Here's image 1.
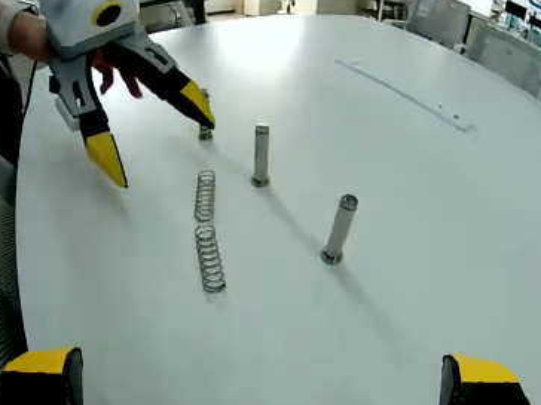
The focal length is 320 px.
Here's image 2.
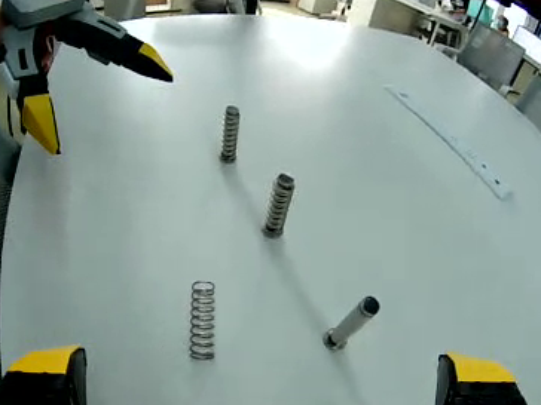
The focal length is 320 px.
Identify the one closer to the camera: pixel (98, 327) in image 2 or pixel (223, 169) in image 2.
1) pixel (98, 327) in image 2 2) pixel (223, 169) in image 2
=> 1
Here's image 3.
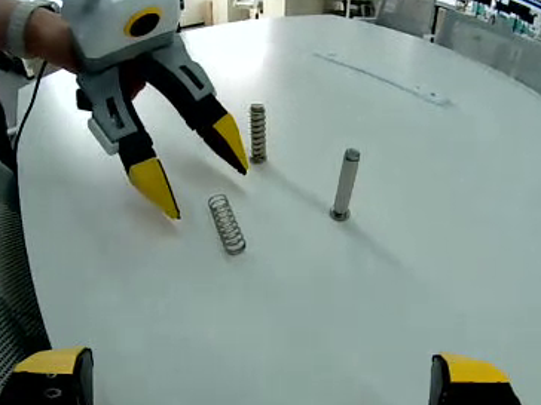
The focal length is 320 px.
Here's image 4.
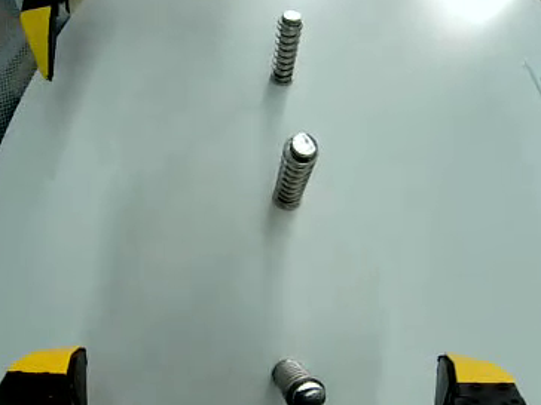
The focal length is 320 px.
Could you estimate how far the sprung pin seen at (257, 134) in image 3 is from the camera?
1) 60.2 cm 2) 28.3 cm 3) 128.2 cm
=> 2
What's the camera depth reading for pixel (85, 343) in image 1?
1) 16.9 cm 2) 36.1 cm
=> 1
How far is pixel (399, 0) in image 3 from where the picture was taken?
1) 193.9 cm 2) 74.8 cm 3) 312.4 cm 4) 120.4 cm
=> 1
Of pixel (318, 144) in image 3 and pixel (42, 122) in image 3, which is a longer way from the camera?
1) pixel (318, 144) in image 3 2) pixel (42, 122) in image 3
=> 2
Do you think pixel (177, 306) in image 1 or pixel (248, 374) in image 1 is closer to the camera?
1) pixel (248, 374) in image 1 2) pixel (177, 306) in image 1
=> 1
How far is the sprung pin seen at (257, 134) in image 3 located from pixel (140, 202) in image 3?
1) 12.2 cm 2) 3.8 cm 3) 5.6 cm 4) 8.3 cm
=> 1
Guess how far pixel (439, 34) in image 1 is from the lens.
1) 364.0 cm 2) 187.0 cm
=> 2
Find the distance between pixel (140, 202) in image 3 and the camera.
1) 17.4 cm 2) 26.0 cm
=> 2
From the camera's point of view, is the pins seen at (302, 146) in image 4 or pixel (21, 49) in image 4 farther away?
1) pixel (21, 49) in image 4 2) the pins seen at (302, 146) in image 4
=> 1
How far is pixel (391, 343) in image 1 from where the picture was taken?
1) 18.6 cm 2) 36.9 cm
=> 1
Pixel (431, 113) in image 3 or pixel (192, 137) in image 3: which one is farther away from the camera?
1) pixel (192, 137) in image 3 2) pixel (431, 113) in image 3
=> 2
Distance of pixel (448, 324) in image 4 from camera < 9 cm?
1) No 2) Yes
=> 1
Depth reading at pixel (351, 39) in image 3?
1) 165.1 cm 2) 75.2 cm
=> 2
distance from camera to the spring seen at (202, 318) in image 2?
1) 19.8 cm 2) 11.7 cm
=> 1
